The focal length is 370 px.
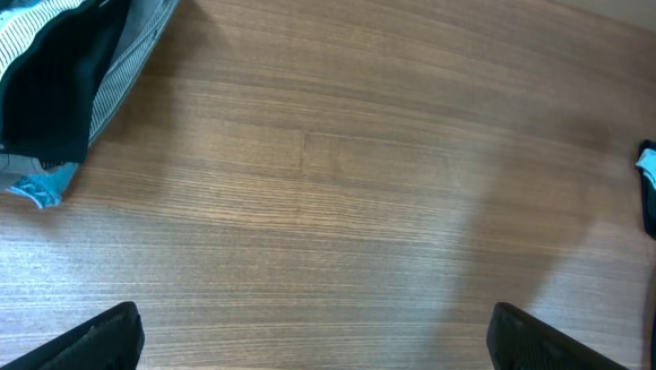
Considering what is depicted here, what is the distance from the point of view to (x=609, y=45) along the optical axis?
0.573m

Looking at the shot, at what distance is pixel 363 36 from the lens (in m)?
0.430

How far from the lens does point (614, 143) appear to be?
522 mm

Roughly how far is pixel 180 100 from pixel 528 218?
407 mm

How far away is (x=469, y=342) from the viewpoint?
0.375 m

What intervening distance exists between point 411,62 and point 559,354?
1.368 ft

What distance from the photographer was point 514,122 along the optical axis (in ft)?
1.543

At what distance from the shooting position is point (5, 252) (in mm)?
270

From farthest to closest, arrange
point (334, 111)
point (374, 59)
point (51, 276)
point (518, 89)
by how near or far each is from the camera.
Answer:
point (518, 89) > point (374, 59) > point (334, 111) > point (51, 276)

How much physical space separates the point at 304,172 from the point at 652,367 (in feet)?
1.562

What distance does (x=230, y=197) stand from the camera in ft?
1.099

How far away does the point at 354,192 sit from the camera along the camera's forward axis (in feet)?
1.231

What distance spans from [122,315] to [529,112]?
1.710 ft

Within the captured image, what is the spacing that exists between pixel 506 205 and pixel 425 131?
0.129m

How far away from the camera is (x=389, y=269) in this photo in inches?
14.43

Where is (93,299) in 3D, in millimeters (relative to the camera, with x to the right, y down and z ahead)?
(-185, 90, 281)

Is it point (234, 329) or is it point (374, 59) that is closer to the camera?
point (234, 329)

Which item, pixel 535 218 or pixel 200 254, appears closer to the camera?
pixel 200 254

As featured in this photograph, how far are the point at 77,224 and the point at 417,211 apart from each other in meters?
0.317

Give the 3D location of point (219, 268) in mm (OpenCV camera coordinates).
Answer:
(-94, 73, 316)

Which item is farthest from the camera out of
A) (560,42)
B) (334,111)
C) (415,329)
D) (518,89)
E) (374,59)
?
(560,42)

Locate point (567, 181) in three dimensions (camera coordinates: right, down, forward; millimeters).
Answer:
(306, -4, 474)
